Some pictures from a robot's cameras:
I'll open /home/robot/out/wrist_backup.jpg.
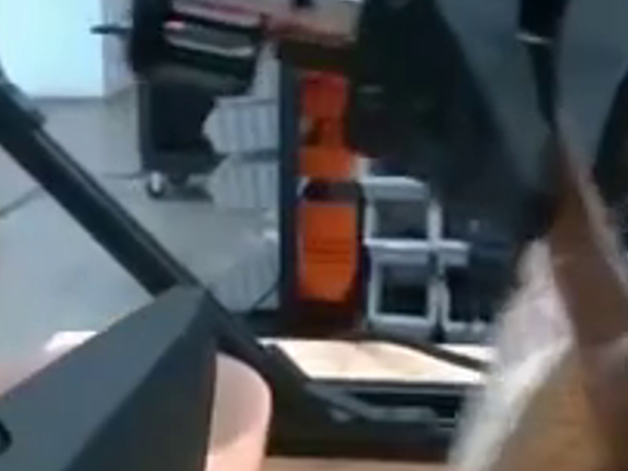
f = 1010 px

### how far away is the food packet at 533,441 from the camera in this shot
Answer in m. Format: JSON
{"estimate_m": 0.13}

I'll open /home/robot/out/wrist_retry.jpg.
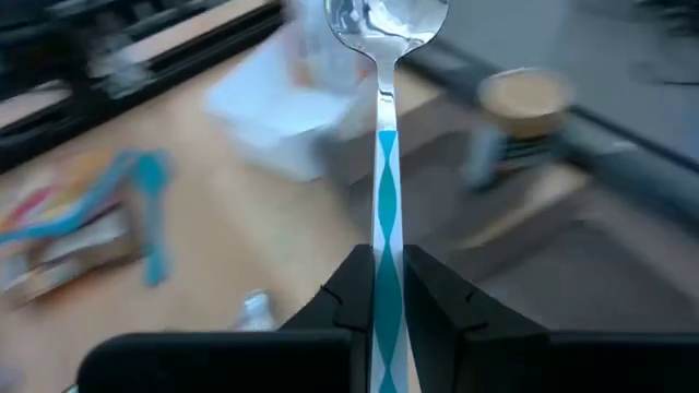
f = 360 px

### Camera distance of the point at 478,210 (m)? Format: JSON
{"estimate_m": 0.35}

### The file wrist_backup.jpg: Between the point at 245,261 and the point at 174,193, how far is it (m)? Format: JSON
{"estimate_m": 1.08}

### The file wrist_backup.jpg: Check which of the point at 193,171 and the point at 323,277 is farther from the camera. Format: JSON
{"estimate": "point at 193,171"}

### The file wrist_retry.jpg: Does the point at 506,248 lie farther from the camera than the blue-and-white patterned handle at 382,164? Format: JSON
{"estimate": true}

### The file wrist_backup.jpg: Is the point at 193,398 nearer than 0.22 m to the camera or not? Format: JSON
{"estimate": true}

